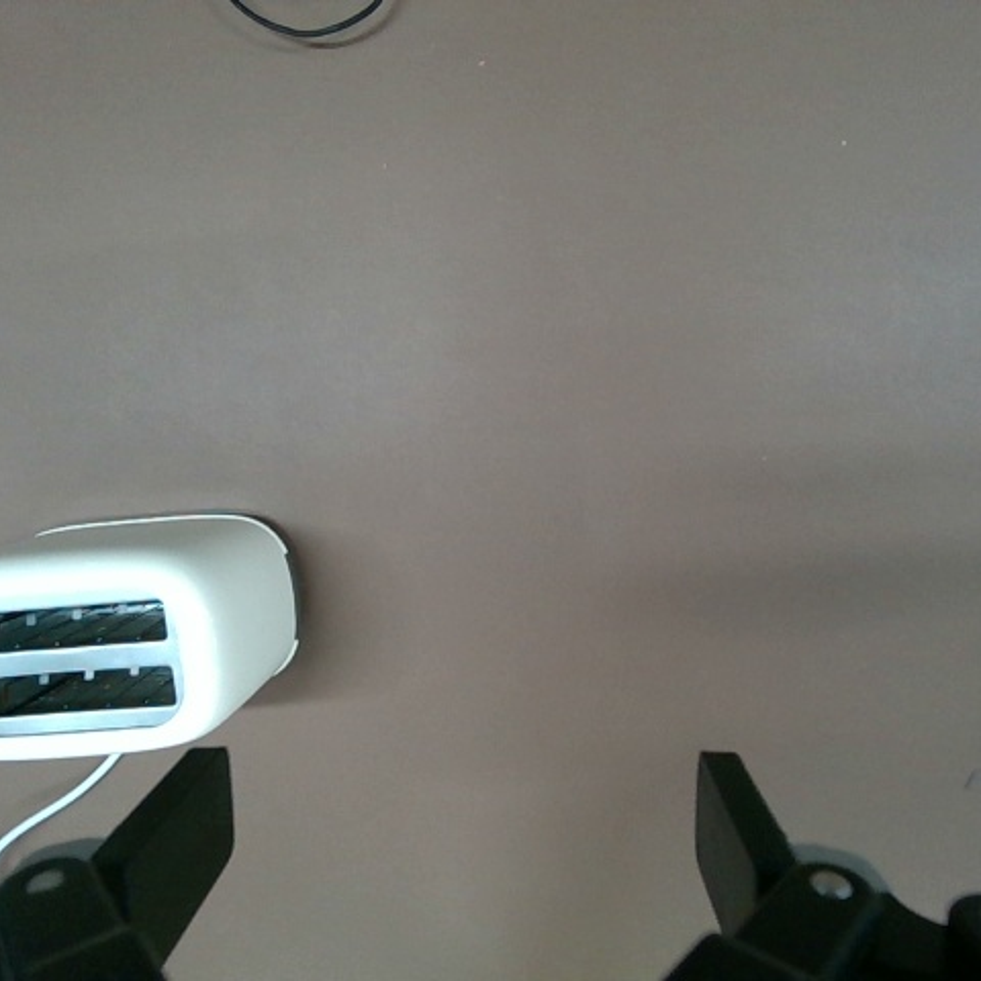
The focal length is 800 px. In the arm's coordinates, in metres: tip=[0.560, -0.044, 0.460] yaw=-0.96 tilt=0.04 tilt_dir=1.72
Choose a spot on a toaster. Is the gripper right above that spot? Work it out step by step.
Toaster: pixel (88, 657)
Where the gripper would land: (521, 535)
Offset right in the picture: about -0.274 m
Offset up in the picture: about -0.057 m
Picture right, in the arm's axes = (cos(yaw), sin(yaw)) = (cos(-0.96), sin(-0.96)) = (0.574, -0.819)
Picture up, in the arm's axes = (-sin(yaw), cos(yaw)) = (0.819, 0.574)
Move = offset right * picture right + offset up * picture up = -0.274 * (0.574, -0.819) + (-0.057) * (0.819, 0.574) = (-0.204, 0.192) m
Target = tip + move = (0.560, -0.044) + (-0.204, 0.192) = (0.356, 0.148) m
Distance to move = sqrt((-0.204)^2 + 0.192^2) = 0.280 m
Lined up (within 0.02 m)? 0.280 >= 0.02, so no
